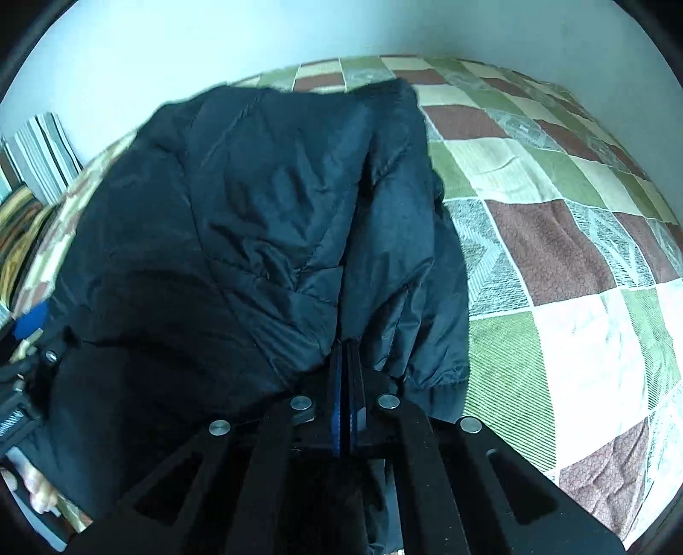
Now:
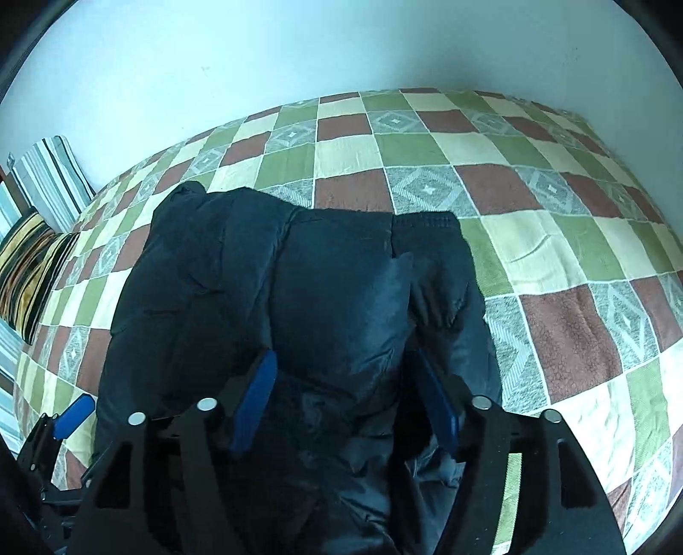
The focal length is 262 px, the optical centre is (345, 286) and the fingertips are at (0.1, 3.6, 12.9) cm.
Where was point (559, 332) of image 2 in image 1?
[535, 237]
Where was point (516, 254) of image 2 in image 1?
[481, 169]
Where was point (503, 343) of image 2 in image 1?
[468, 240]
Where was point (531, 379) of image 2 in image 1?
[505, 276]
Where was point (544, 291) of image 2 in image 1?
[514, 201]
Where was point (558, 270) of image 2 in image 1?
[529, 186]
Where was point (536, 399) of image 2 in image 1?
[514, 297]
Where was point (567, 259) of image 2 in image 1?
[539, 178]
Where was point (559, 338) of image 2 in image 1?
[535, 242]
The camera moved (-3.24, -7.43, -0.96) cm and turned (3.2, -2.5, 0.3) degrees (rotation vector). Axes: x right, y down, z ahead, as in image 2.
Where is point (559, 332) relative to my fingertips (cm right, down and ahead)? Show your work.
Same point in image 1: (535, 237)
Lens distortion: too large to triangulate
Depth by eye ~ 17.7 cm
Right of the camera ~ 19.6 cm
Down from the camera ~ 4.2 cm
Offset = (right, down, depth) - fingertips = (19.6, 4.2, 17.7) - (0.1, 3.6, 12.9) = (19.5, 0.6, 4.8) cm
Between the fingers? no
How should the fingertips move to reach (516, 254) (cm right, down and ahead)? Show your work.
Same point in image 1: (481, 169)
Lens distortion: too large to triangulate
Depth by eye ~ 23.1 cm
Right of the camera ~ 18.0 cm
Down from the camera ~ -3.3 cm
Offset = (right, down, depth) - fingertips = (18.0, -3.3, 23.1) - (0.1, 3.6, 12.9) = (17.9, -6.9, 10.2) cm
Between the fingers? no
